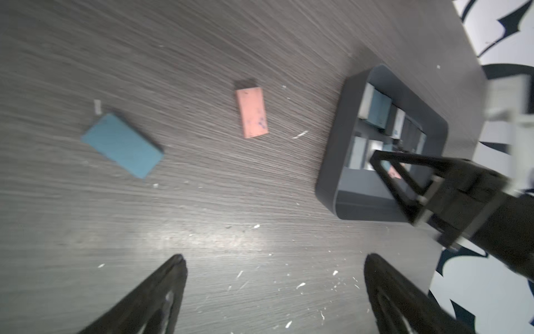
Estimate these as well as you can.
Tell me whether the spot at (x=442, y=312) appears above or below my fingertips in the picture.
below
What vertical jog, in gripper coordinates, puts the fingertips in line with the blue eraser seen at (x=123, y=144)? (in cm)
up: 3.5
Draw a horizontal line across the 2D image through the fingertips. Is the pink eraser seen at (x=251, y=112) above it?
yes
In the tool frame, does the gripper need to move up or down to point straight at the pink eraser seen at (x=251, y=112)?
up
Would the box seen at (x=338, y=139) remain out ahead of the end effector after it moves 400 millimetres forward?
no
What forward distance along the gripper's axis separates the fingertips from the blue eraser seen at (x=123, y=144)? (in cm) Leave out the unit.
6.7
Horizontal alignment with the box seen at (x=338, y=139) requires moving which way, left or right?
right
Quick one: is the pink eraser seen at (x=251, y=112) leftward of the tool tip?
yes
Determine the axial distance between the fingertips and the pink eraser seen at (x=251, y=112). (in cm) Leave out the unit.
12.3
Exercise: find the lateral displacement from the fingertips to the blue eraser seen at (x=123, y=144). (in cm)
left: 11.2
